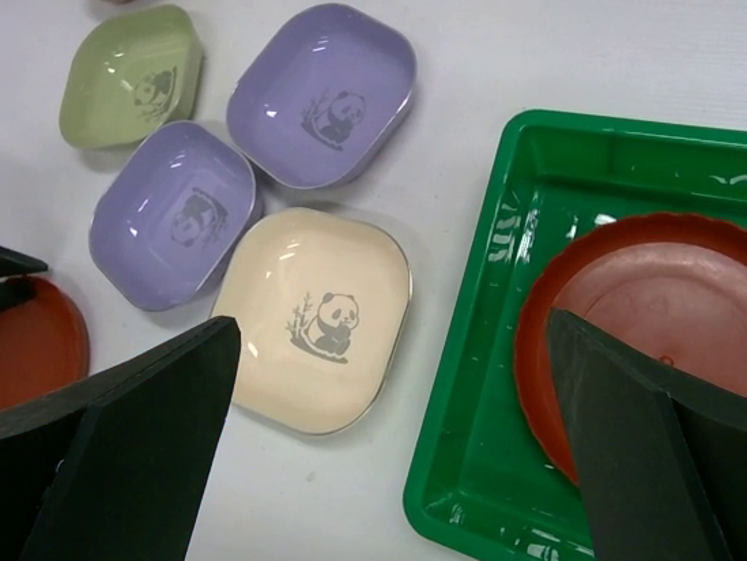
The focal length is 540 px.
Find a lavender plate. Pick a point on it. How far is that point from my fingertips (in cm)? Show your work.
Where the fingertips would meet: pixel (391, 325), depth ≈ 14.9 cm
Lavender plate: pixel (321, 98), depth ≈ 44.9 cm
Forward = object depth - fingertip depth = 44.9 - 14.9 = 30.0 cm
Right of the fingertips ≈ -6.9 cm
Down from the fingertips ≈ -15.0 cm
Distance = √(forward² + right² + down²) = √(30.0² + (-6.9)² + (-15.0)²) = 34.2 cm
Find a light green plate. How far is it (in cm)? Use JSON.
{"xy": [134, 74], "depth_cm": 53.1}
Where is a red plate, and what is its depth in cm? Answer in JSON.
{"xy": [697, 292], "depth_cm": 31.5}
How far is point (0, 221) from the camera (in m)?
0.540
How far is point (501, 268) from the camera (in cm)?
33.4
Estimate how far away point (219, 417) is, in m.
0.133
